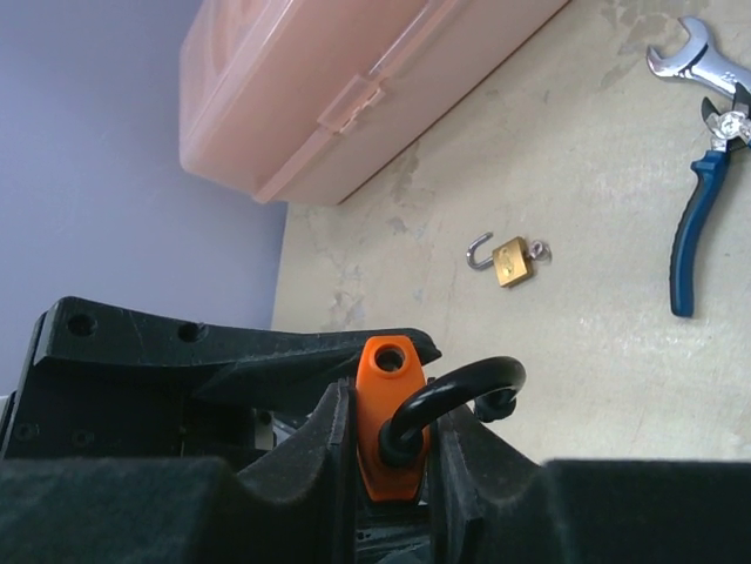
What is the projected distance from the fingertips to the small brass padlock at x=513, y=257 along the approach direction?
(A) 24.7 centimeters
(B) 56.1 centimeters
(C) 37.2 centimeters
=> A
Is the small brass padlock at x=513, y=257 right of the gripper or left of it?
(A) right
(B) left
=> A
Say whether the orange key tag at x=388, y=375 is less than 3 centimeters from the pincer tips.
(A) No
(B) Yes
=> B
